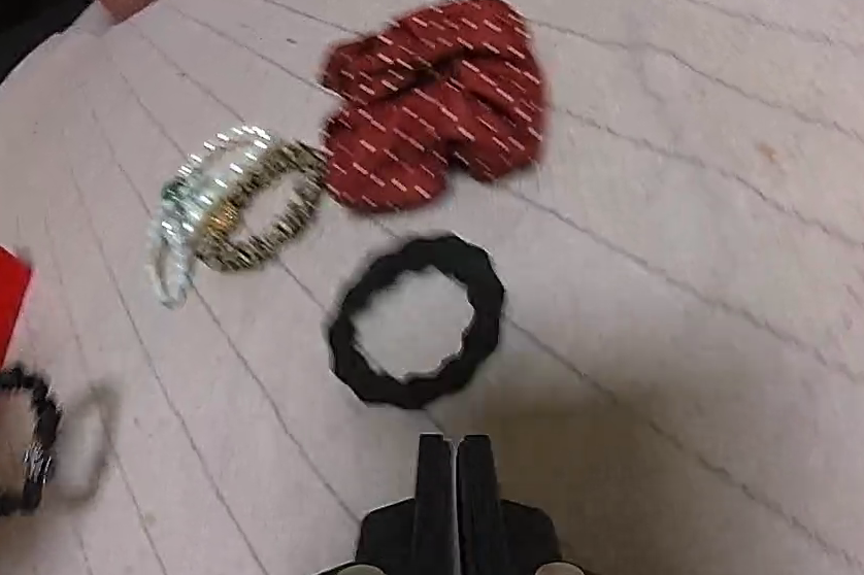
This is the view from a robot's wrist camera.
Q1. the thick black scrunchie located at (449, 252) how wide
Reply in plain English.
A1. I'd put it at 5.7 cm.

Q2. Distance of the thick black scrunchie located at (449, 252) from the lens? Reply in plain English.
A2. About 19.4 cm from the camera.

